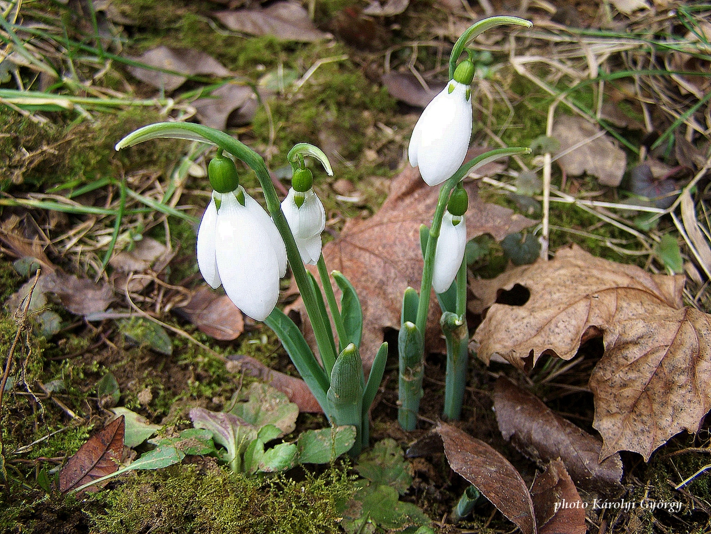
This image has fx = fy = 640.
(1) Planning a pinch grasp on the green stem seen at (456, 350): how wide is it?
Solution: 0.5 centimeters
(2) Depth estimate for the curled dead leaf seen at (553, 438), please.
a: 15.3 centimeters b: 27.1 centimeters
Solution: a
